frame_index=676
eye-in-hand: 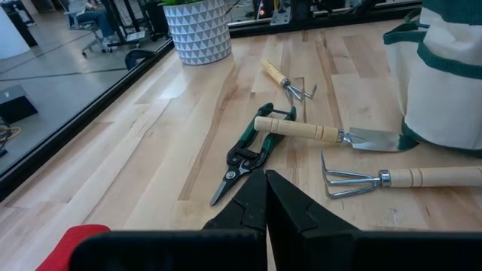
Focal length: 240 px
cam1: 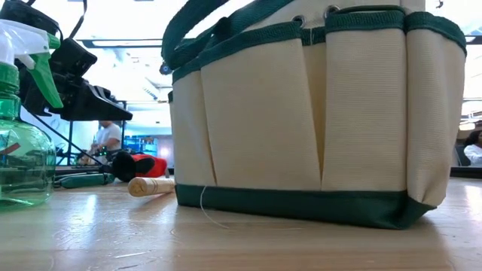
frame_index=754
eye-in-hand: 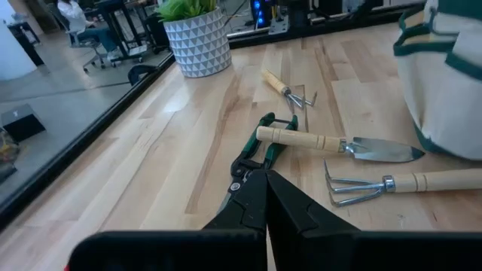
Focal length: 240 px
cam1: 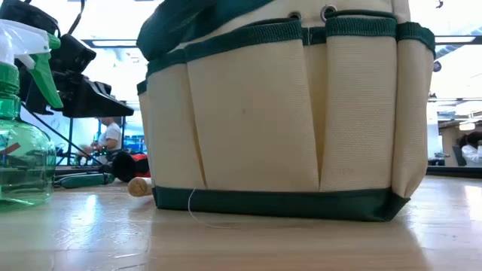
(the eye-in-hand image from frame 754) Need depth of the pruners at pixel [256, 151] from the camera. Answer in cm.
30.7 cm from the camera.
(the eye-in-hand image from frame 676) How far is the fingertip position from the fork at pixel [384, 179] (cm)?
Looks like 16.0 cm.
